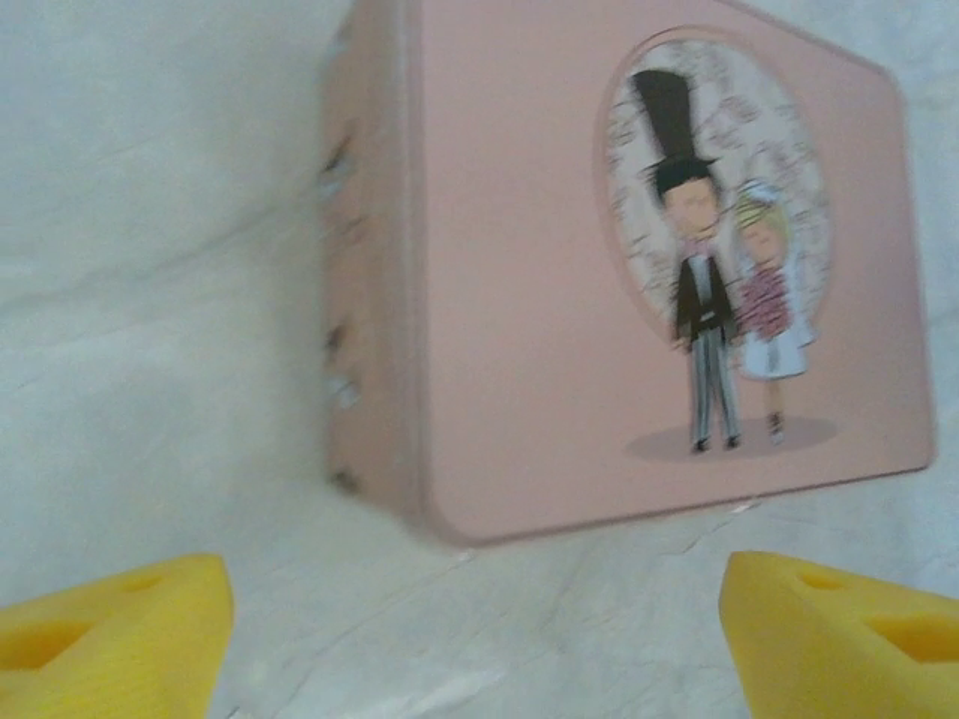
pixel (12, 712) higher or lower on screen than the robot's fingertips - lower
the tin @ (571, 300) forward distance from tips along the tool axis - 8.4 cm
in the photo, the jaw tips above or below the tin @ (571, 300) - below
